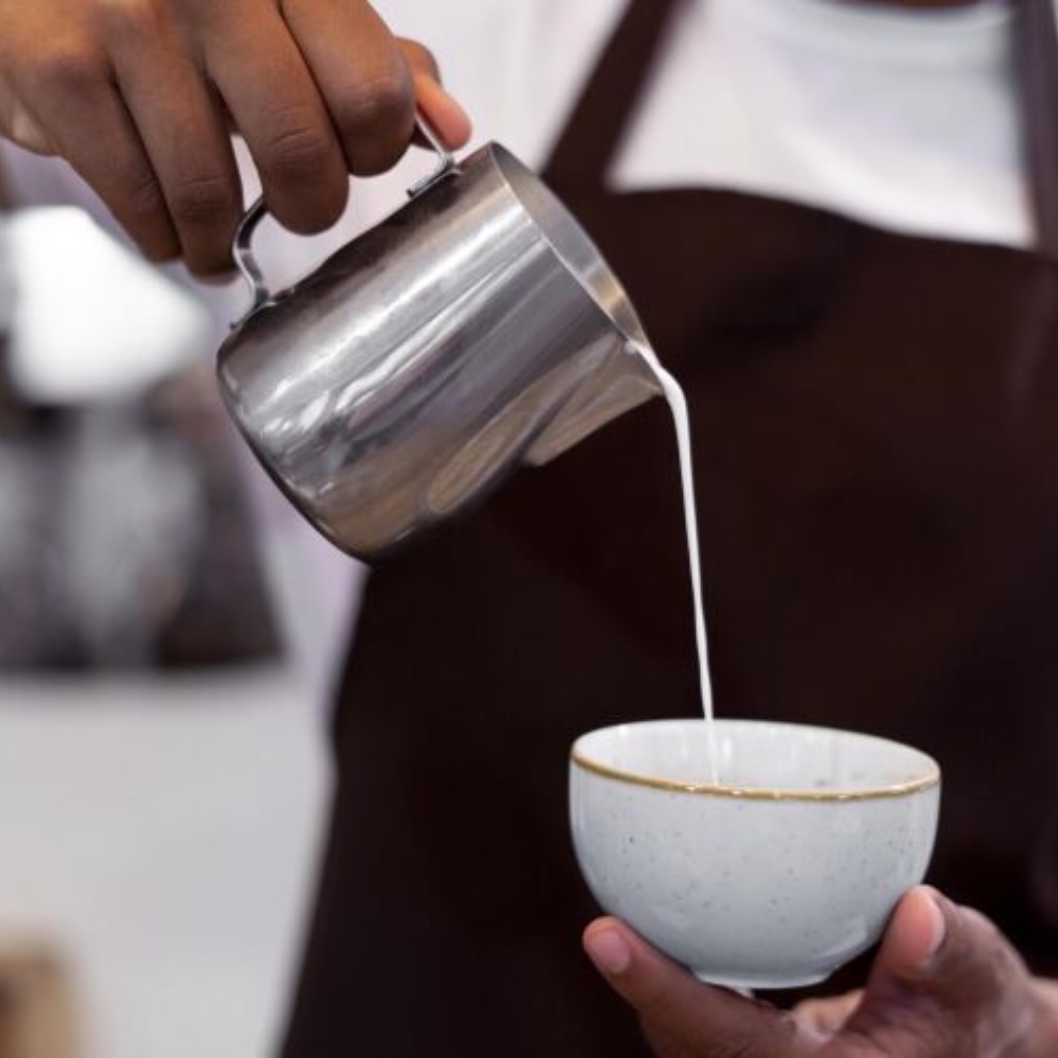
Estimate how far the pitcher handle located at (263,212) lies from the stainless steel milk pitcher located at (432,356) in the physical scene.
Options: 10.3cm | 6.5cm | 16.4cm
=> 6.5cm
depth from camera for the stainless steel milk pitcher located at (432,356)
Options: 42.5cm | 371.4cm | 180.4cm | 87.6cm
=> 87.6cm
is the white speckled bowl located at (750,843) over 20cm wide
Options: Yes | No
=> No
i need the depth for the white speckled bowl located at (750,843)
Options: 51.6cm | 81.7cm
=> 81.7cm
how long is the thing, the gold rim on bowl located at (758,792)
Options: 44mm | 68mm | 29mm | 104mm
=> 104mm
